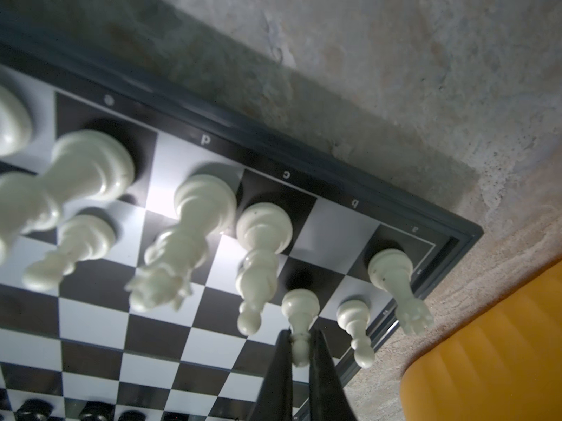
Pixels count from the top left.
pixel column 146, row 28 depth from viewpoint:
7.9 cm
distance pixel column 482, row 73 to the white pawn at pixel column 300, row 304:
10.9 cm
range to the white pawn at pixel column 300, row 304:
9.9 cm
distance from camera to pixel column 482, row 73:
8.2 cm
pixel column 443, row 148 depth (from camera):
9.5 cm
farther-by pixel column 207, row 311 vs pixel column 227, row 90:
2.6 cm
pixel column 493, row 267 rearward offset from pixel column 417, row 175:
2.6 cm
